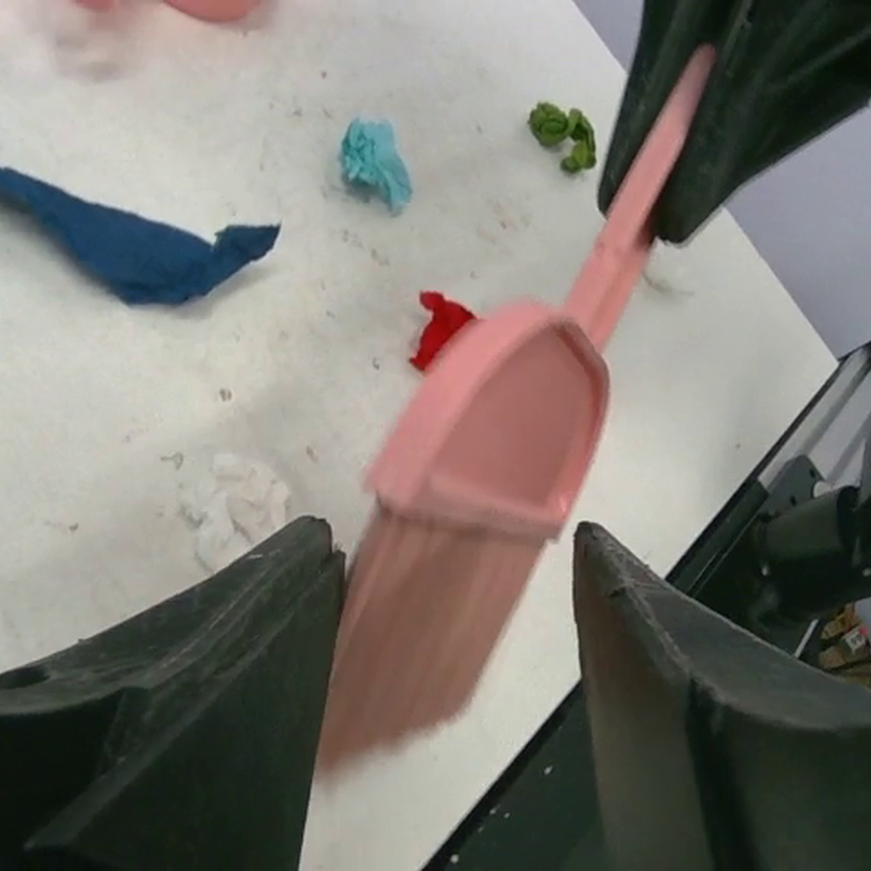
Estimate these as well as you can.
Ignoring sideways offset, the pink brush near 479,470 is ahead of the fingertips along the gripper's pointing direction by 0.8in.
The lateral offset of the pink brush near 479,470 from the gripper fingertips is 0.2in right.
